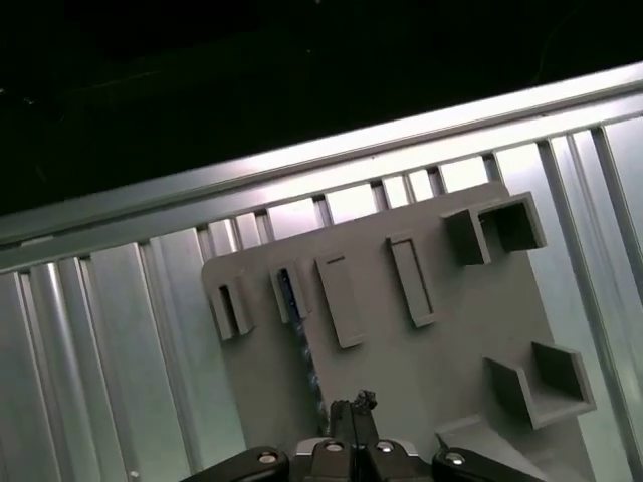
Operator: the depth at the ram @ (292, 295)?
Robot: 23.2 cm
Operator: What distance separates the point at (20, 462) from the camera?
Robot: 24.8 cm
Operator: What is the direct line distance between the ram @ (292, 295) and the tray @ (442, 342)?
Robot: 10.2 cm
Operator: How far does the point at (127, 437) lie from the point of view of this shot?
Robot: 25.1 cm
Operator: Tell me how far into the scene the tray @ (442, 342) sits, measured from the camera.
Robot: 25.4 cm
